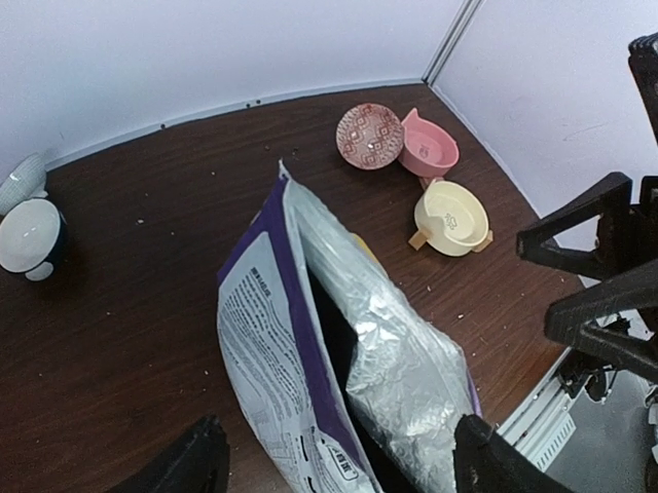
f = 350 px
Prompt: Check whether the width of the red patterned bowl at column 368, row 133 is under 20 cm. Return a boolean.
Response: True

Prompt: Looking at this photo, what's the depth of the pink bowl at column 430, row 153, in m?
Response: About 0.641 m.

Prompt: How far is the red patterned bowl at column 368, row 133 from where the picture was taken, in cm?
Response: About 60.4 cm.

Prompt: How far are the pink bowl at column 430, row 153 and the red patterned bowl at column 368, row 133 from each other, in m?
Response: About 0.132 m.

